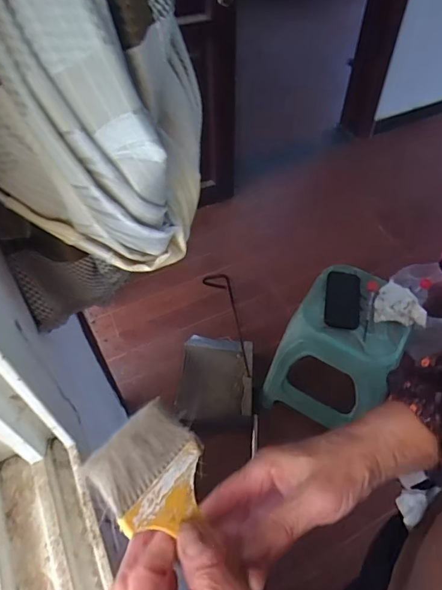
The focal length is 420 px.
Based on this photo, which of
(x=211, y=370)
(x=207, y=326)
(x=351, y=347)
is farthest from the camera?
(x=207, y=326)

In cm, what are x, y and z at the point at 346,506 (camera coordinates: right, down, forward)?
(8.2, 13.8, 27.7)

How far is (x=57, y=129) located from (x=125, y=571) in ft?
0.815

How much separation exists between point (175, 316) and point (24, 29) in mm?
1512

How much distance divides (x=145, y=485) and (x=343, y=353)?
810mm

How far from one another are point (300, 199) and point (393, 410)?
1813 millimetres

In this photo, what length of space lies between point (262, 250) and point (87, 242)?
5.196 ft

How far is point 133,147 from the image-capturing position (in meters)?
0.219

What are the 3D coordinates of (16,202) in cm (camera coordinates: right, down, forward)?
(-13.2, -6.0, 27.1)

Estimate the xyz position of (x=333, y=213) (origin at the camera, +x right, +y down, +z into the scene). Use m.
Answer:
(0.540, -0.388, 1.984)

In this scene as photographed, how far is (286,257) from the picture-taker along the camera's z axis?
1845 millimetres

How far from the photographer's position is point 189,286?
1.686 m

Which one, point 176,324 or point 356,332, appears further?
point 176,324

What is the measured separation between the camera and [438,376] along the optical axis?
1.057 ft

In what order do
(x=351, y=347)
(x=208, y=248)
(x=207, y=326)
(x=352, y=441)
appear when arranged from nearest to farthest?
(x=352, y=441) → (x=351, y=347) → (x=207, y=326) → (x=208, y=248)

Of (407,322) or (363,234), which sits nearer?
(407,322)

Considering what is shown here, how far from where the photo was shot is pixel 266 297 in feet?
5.123

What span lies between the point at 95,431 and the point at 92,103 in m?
1.022

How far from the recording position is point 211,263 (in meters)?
1.741

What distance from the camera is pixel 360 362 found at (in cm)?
96.3

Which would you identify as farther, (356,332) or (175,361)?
(175,361)

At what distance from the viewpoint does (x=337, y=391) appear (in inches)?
41.75

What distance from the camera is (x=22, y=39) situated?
18.3 cm
